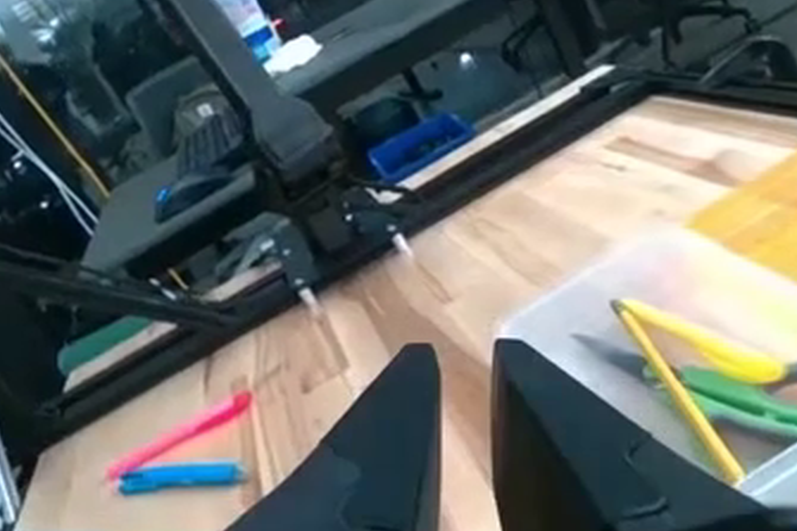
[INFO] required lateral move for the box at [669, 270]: right
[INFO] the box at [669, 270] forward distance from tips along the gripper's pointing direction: 13.7in
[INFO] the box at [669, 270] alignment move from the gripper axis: right by 6.6in / down by 5.2in
